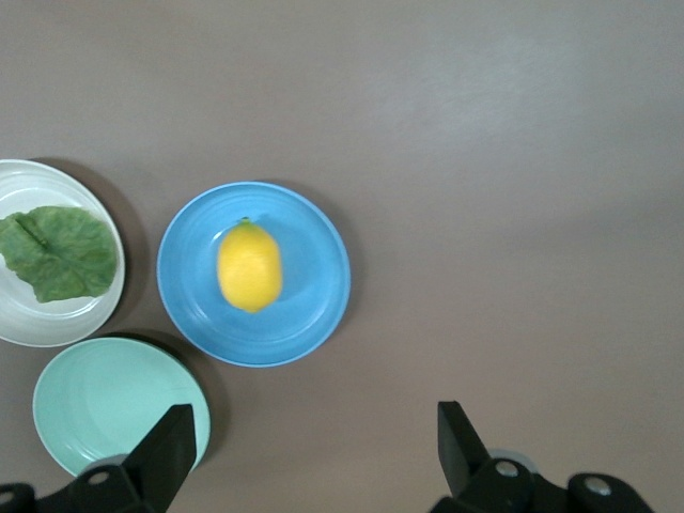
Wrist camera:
Hey, if I want the gripper to keep clear of the lemon located at column 248, row 262, should it head down or up in the picture?
down
Which lateral direction should the end effector move to line up with the lemon located at column 248, row 262?
left
What camera-frame translation would place the lemon located at column 248, row 262 exactly where the blue plate located at column 276, row 336 is (left/right, up/down, forward/back)? Measure in mm. Use signs: + is left and up and forward.
[-14, -82, +73]
